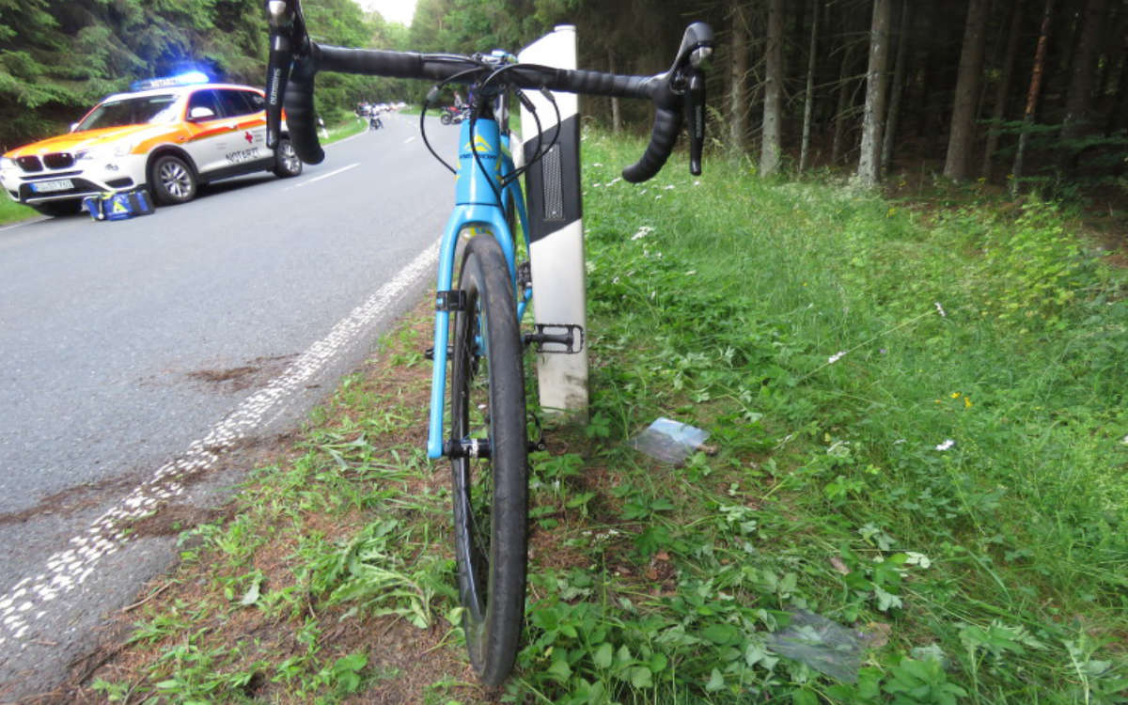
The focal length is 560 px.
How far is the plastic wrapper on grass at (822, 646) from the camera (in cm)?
140.1
